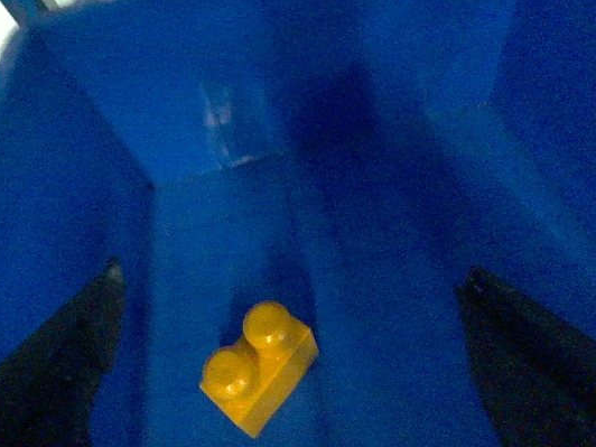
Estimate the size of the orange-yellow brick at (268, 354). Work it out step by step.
Real span ~ 6.4 cm
Edge pixels: (221, 412), (298, 319)
Span in the image = sqrt((298 - 221)**2 + (412 - 319)**2) = 121 px
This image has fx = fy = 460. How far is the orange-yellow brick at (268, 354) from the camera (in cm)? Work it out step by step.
Distance = focal length * real span / span in the image = 460 * 6.4 / 121 = 24.3 cm
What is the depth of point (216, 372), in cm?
23.6
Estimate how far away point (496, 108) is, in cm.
37.2
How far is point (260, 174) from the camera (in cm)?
39.5
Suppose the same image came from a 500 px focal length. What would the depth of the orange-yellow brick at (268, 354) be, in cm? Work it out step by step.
Distance = focal length * real span / span in the image = 500 * 6.4 / 121 = 26.4 cm
